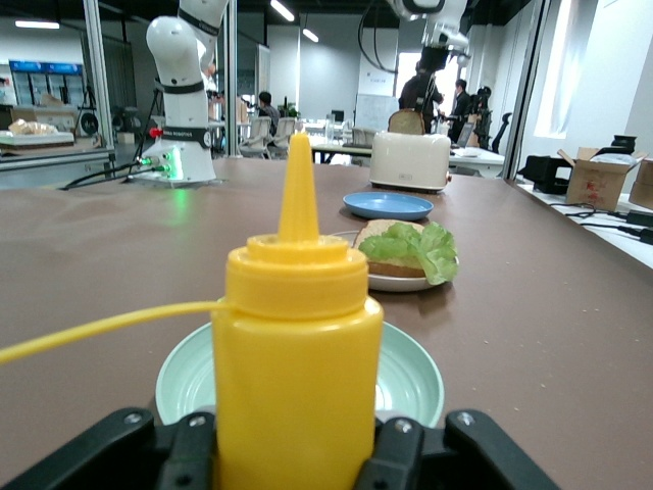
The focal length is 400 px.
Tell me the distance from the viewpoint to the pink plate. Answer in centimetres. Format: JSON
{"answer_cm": null}

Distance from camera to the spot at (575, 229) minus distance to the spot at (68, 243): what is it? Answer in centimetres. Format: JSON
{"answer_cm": 28}

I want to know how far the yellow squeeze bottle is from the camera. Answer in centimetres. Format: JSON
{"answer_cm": 9}

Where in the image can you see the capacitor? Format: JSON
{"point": null}

